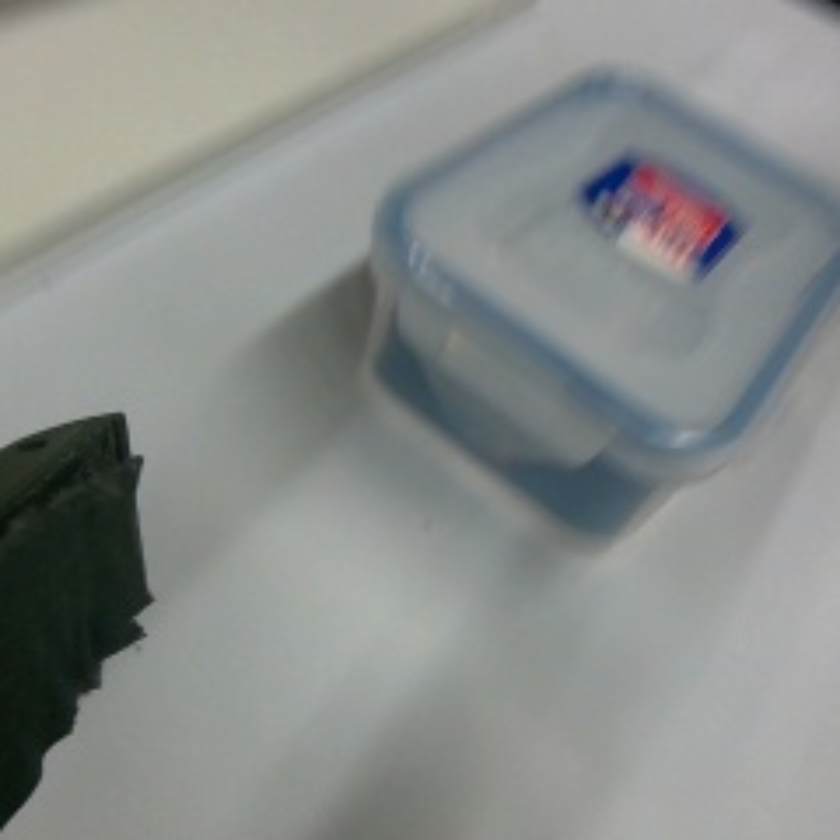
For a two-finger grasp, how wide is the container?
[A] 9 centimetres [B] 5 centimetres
A
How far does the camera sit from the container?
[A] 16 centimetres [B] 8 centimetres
A
